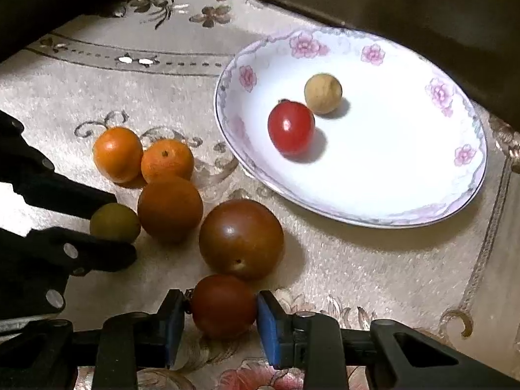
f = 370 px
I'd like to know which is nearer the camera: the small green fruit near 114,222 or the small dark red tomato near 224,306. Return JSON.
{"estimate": "small dark red tomato"}

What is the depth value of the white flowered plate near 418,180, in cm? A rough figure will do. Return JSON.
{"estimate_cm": 20}

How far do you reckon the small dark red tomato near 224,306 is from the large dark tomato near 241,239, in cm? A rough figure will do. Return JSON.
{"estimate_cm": 4}

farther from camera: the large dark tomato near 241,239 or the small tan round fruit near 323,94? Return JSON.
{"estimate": "small tan round fruit"}

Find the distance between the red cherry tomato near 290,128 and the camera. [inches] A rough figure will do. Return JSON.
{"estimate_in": 8}

